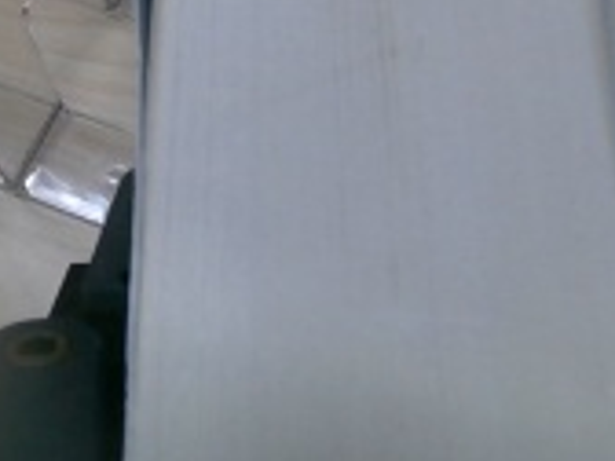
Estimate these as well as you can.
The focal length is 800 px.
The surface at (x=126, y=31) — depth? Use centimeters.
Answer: approximately 37.1cm
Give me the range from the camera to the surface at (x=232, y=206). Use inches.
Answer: approximately 2.9in
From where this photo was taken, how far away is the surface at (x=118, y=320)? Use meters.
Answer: approximately 0.086m
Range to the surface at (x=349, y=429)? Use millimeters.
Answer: approximately 66mm
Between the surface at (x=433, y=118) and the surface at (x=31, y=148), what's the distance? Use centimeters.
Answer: approximately 29.5cm
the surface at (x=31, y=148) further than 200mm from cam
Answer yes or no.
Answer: yes
